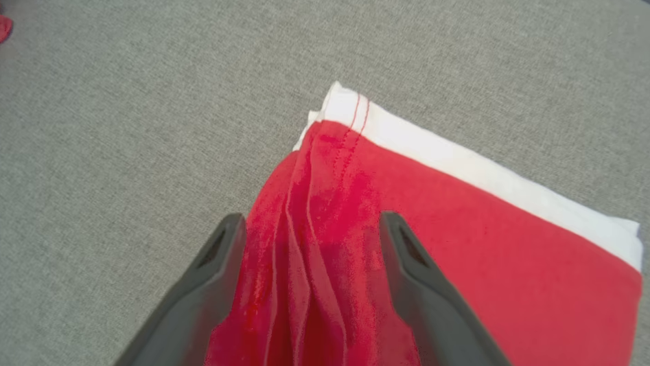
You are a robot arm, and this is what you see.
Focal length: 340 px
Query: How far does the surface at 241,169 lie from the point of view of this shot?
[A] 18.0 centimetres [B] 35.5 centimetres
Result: [A]
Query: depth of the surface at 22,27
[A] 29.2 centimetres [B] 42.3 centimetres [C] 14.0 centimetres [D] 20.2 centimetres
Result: [D]
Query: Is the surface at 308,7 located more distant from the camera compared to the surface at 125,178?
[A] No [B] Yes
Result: [B]
